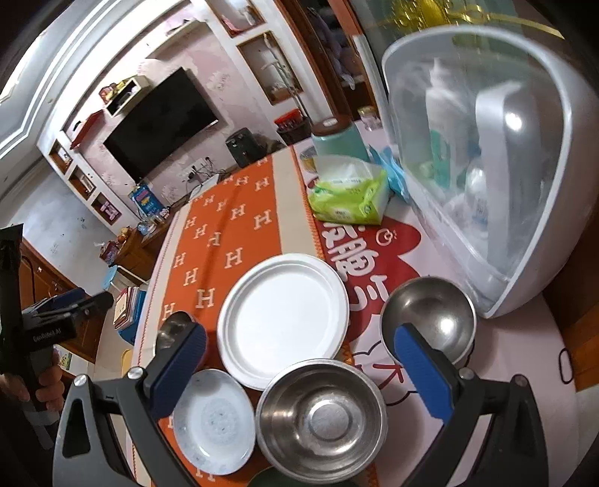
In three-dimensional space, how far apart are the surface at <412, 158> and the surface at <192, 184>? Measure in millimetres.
About 2162 mm.
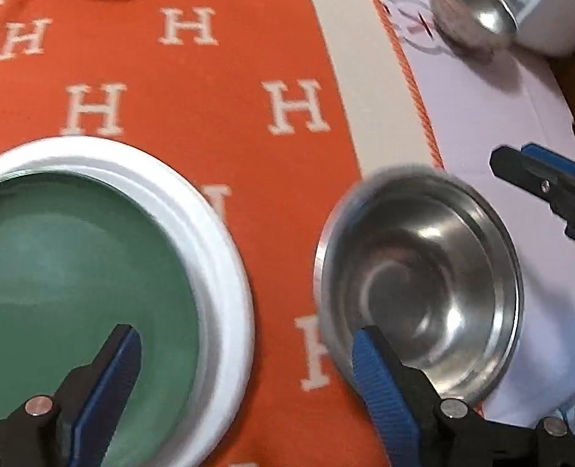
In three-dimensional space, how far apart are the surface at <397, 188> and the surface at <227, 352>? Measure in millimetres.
About 135 mm.
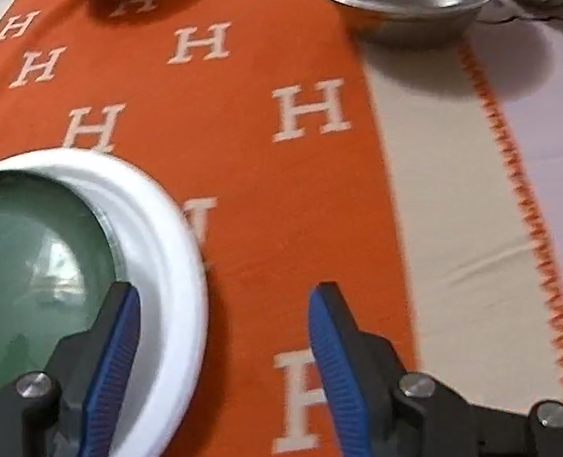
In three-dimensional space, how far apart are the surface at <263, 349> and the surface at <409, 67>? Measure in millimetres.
About 208 mm.
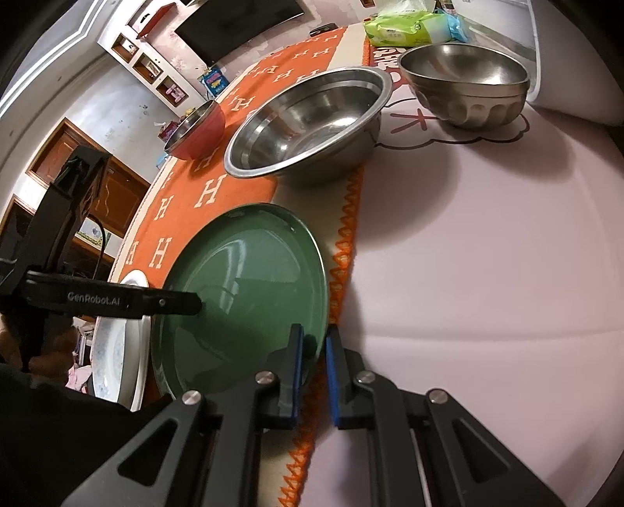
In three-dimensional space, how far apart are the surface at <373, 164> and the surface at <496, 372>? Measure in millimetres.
About 166 mm.
